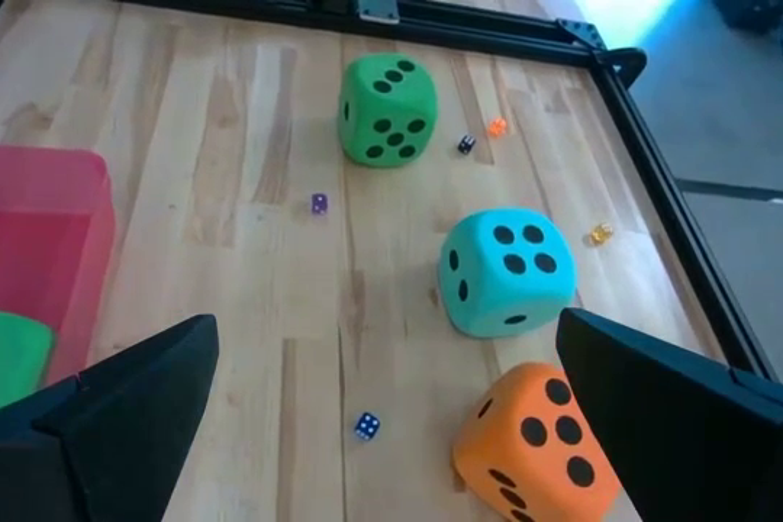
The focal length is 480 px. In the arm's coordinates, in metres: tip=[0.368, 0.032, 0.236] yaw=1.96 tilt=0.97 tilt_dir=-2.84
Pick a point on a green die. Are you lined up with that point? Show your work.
Green die: at (387, 113)
Where the gripper would land if lowered straight down: (322, 497)
Offset right in the picture ≈ 0.039 m
Offset up in the picture ≈ 0.298 m
Picture right, in the arm's axes = (cos(yaw), sin(yaw)) = (cos(1.96), sin(1.96)) = (-0.379, 0.925)
Picture up, in the arm's axes = (-sin(yaw), cos(yaw)) = (-0.925, -0.379)
Move = offset right × picture right + offset up × picture up = 0.039 × (-0.379, 0.925) + 0.298 × (-0.925, -0.379) = (-0.290, -0.077) m
New position = tip + move = (0.368, 0.032) + (-0.290, -0.077) = (0.078, -0.045) m
Length of the move = √((-0.290)² + (-0.077)²) = 0.300 m
Lined up (within 0.02 m)? 0.300 ≥ 0.02, so no
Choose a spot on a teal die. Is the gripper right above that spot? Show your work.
Teal die: at (506, 270)
Where the gripper would land if lowered straight down: (322, 497)
Offset right in the picture ≈ 0.120 m
Offset up in the picture ≈ 0.140 m
Picture right, in the arm's axes = (cos(yaw), sin(yaw)) = (cos(1.96), sin(1.96)) = (-0.379, 0.925)
Picture up, in the arm's axes = (-sin(yaw), cos(yaw)) = (-0.925, -0.379)
Move = offset right × picture right + offset up × picture up = 0.120 × (-0.379, 0.925) + 0.140 × (-0.925, -0.379) = (-0.175, 0.058) m
New position = tip + move = (0.368, 0.032) + (-0.175, 0.058) = (0.193, 0.090) m
Length of the move = √((-0.175)² + 0.058²) = 0.184 m
Lined up (within 0.02 m)? 0.184 ≥ 0.02, so no
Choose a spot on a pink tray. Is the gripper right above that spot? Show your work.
Pink tray: at (3, 216)
Where the gripper would land if lowered straight down: (322, 497)
Offset right in the picture ≈ -0.263 m
Offset up in the picture ≈ 0.190 m
Picture right, in the arm's axes = (cos(yaw), sin(yaw)) = (cos(1.96), sin(1.96)) = (-0.379, 0.925)
Picture up, in the arm's axes = (-sin(yaw), cos(yaw)) = (-0.925, -0.379)
Move = offset right × picture right + offset up × picture up = -0.263 × (-0.379, 0.925) + 0.190 × (-0.925, -0.379) = (-0.076, -0.315) m
New position = tip + move = (0.368, 0.032) + (-0.076, -0.315) = (0.292, -0.283) m
Length of the move = √((-0.076)² + (-0.315)²) = 0.324 m
Lined up (within 0.02 m)? 0.324 ≥ 0.02, so no
